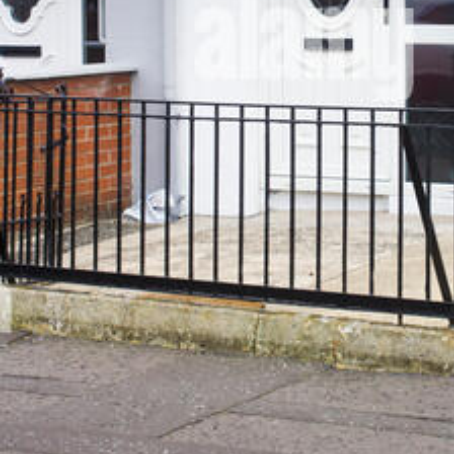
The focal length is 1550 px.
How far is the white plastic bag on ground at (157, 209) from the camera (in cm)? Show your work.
Edges: (123, 217), (184, 200)
True span ≈ 40.8 cm
Apparent span = √((184 − 123)² + (217 − 200)²) = 63 px
Distance = focal length × true span ÷ apparent span = 1550 × 40.8 ÷ 63 = 1003.8 cm
